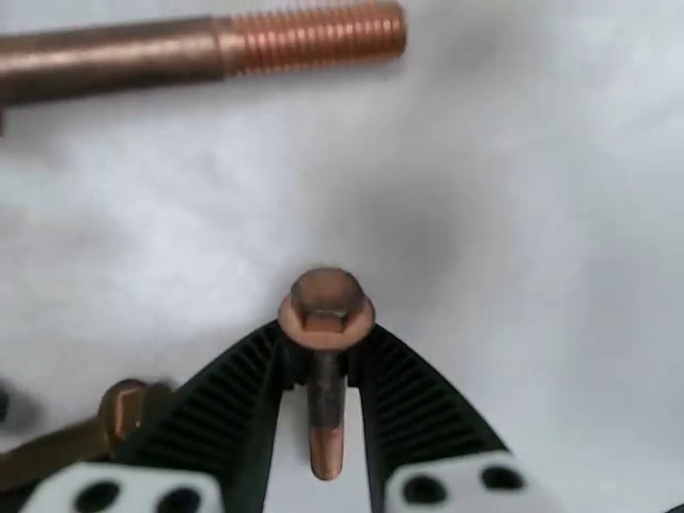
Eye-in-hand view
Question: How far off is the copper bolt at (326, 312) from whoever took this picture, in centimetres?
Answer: 10.4 centimetres

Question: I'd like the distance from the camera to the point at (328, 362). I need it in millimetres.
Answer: 113 millimetres

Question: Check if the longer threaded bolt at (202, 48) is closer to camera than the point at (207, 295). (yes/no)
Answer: yes

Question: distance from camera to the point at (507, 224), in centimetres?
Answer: 11.3 centimetres

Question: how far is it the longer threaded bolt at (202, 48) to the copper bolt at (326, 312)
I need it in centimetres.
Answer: 5.6 centimetres

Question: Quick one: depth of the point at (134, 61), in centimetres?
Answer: 7.9 centimetres

